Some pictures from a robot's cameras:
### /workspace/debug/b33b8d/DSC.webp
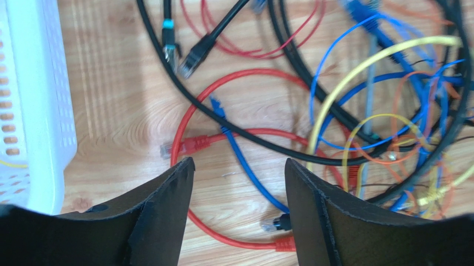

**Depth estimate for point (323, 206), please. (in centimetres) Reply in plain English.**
Roughly 7.9 centimeters from the viewpoint.

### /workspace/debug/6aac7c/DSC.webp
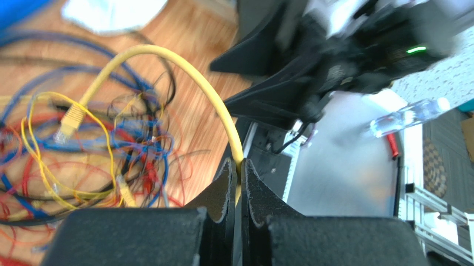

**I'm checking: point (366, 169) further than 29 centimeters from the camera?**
Yes

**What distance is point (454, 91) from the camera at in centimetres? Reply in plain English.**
Point (454, 91) sits about 205.6 centimeters away.

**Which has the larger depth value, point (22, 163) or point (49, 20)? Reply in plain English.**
Point (49, 20) sits farther back.

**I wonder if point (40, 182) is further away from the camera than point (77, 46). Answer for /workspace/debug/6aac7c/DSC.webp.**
No

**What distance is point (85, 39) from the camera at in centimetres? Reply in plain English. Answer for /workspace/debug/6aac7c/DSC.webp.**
I'd say 43.9 centimeters.

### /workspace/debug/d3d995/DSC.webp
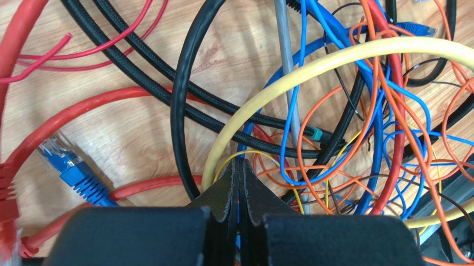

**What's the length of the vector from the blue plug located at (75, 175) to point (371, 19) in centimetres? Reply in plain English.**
Roughly 18.3 centimeters.

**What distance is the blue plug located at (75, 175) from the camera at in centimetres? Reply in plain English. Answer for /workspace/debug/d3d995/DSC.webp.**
Close to 11.5 centimeters.

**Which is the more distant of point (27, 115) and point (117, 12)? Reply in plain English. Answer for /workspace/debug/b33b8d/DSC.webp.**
Point (117, 12), by depth.

